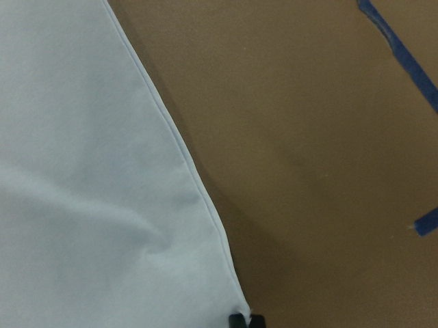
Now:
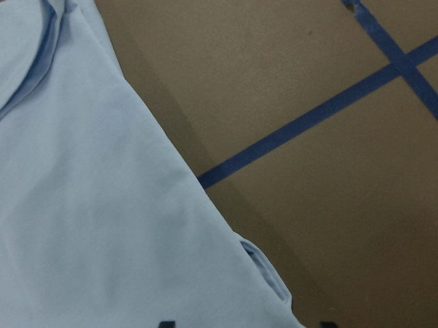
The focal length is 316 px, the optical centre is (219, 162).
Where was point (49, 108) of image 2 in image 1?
out of view
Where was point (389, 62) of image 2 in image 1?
out of view
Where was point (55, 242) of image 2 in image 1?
out of view
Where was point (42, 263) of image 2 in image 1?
out of view
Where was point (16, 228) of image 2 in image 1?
out of view
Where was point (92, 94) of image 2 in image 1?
out of view
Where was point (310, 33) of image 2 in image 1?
out of view
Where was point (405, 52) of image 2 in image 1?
out of view
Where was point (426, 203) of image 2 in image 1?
out of view
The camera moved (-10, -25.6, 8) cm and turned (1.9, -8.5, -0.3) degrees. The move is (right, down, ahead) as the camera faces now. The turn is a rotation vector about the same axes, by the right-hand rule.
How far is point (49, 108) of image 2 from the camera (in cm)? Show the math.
In image 1: out of view, so can't triangulate
Depth by eye: about 24.4 cm
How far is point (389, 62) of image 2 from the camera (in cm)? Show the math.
In image 1: out of view, so can't triangulate
Depth by eye: about 19.8 cm
